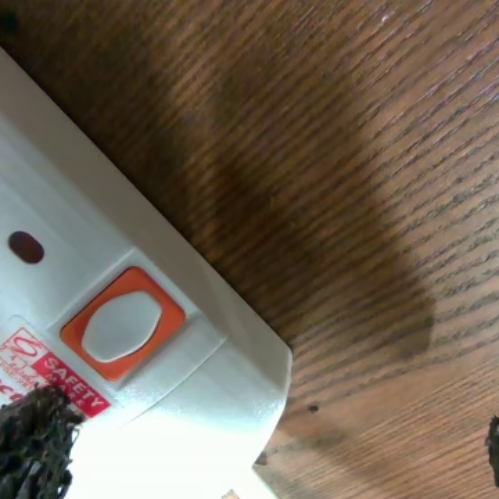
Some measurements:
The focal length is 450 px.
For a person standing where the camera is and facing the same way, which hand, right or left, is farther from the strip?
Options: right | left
right
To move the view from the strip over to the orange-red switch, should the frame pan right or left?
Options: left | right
right
